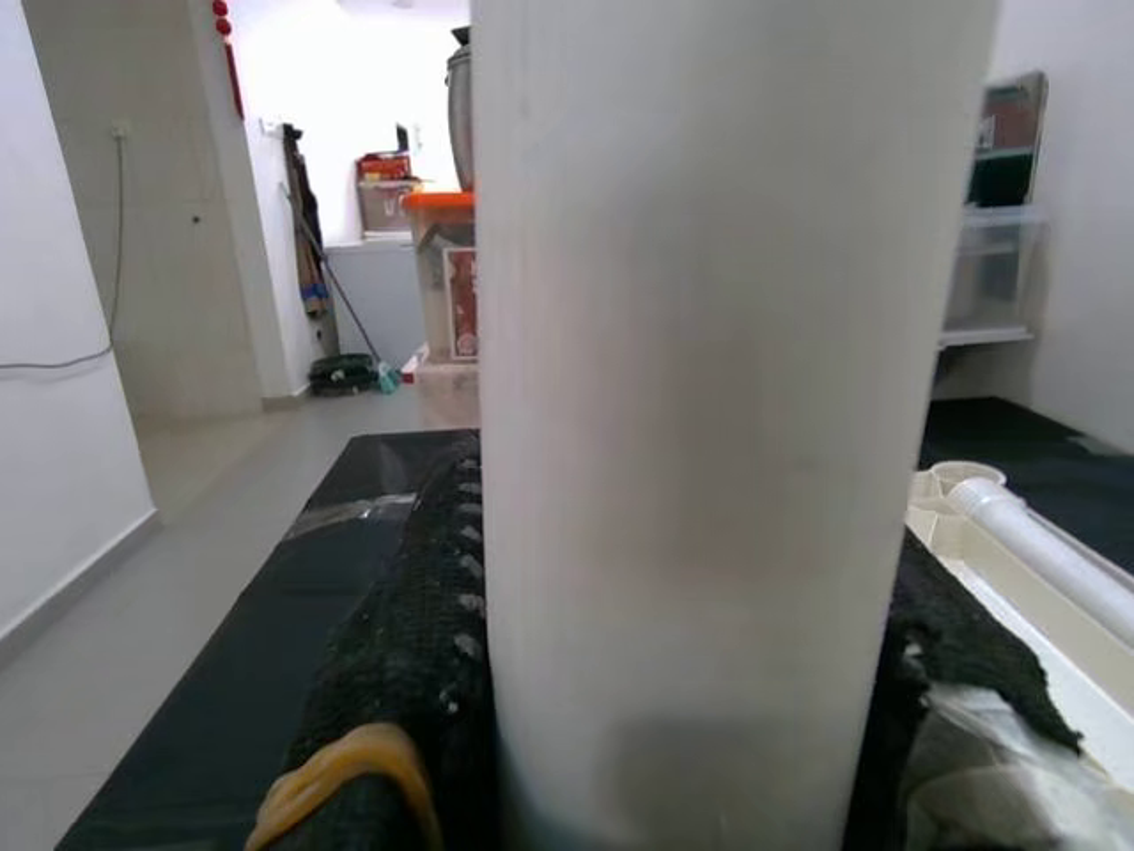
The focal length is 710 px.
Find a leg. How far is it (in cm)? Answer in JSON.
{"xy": [711, 353], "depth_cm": 5.5}
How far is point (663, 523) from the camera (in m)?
0.057
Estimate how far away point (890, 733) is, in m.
0.061
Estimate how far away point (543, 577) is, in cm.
5.6
